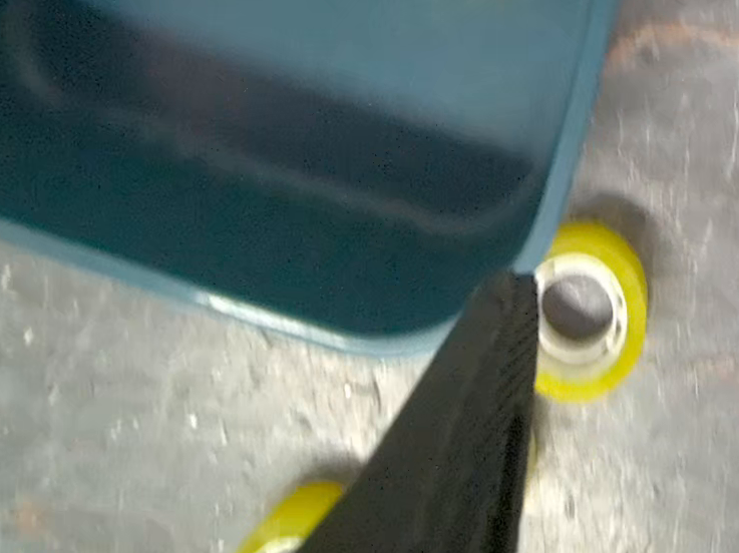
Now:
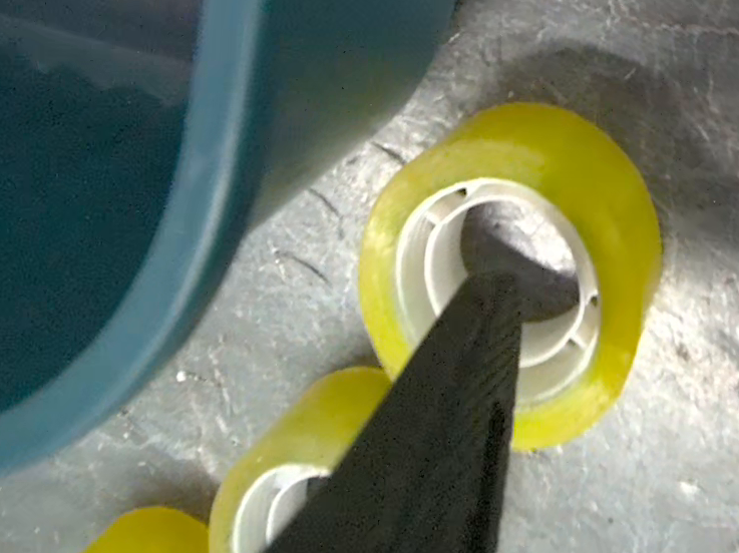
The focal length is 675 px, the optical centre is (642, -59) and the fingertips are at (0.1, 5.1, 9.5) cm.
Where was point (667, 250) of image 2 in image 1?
[651, 300]
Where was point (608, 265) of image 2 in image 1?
[631, 304]
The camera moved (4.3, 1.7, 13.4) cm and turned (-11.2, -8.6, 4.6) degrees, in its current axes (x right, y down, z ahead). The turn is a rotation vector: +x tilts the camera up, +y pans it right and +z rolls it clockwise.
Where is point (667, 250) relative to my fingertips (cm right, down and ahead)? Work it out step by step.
In image 1: (651, 300)
Lens distortion: small, but non-square pixels can throw off triangulation
Depth by eye: about 12.0 cm
Right of the camera: about 0.4 cm
Down from the camera: about 5.1 cm
From the fingertips = (right, down, depth) - fingertips = (0.4, 5.1, 12.0) - (0.1, 5.1, 9.5) = (0.3, 0.0, 2.5) cm
Between the fingers? no
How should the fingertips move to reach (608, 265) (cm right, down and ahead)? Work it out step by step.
In image 1: (631, 304)
Lens distortion: small
With the camera's turn undone = (631, 304) rotated by (11.2, 8.6, -4.6) degrees = (752, 147)
Parallax in x = 752 - 608 = 144 px
Pixels from centre = 752 - 642 = 110 px
Depth = (focal length * move right - pixels from centre * move ahead) / parallax = (675 * 4.3 - 110 * 13.4) / 144 = (2902.5 - 1474) / 144 = 1428.5 / 144 = 9.9 cm
Right of the camera: about -0.5 cm
Down from the camera: about 4.5 cm
From the fingertips = (right, down, depth) - fingertips = (-0.5, 4.5, 9.9) - (0.1, 5.1, 9.5) = (-0.6, -0.6, 0.4) cm
Between the fingers? maybe
